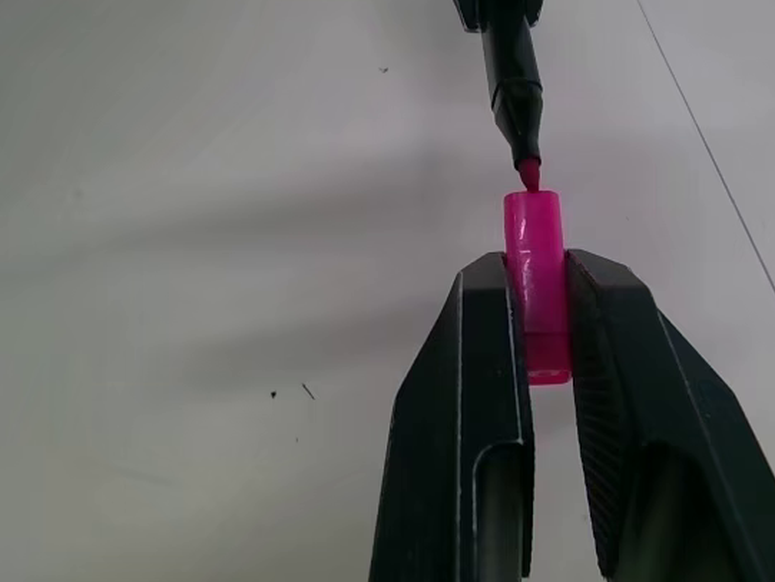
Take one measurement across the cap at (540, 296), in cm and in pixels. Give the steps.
Real span ≈ 3.4 cm
Edge pixels: (529, 191), (550, 384)
Span in the image = √((550 - 529)² + (384 - 191)²) = 194 px
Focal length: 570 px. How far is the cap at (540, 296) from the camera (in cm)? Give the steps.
Distance from the camera = focal length × real span / span in the image = 570 × 3.4 / 194 = 10.0 cm
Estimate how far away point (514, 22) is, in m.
0.129
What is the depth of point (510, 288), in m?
0.083
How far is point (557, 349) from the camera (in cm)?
9.0
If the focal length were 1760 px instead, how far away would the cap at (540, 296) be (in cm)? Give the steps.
Distance from the camera = focal length × real span / span in the image = 1760 × 3.4 / 194 = 30.8 cm
